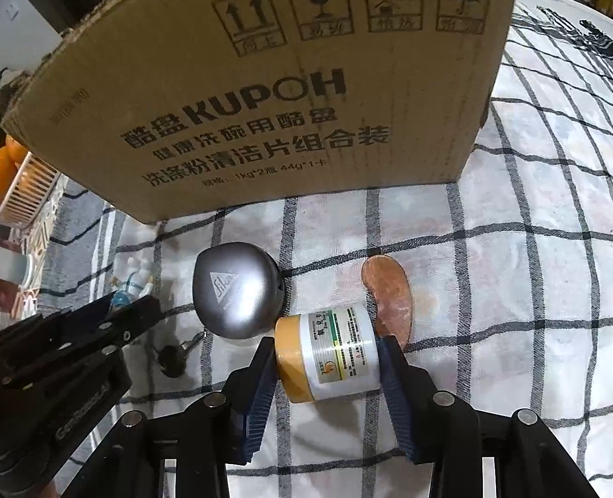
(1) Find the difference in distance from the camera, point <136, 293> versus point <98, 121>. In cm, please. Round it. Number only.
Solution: 6
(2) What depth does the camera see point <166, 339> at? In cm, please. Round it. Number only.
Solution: 17
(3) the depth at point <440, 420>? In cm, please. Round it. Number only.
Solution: 6
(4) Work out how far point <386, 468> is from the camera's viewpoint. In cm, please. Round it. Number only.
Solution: 12
